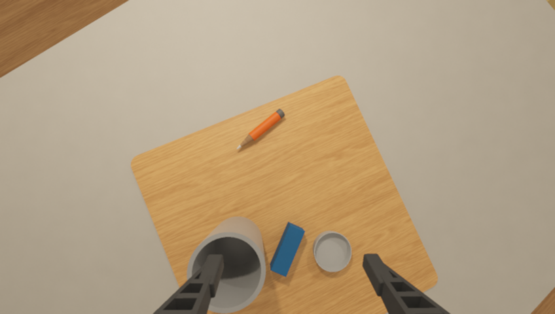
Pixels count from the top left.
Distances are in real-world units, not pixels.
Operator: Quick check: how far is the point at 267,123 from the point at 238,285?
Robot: 21.8 cm
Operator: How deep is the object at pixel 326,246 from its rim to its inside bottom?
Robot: 1.2 cm
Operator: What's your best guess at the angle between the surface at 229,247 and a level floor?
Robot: 0°
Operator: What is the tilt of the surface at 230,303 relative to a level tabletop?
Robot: 89°
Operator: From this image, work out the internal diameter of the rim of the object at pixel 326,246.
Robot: 5.4 cm
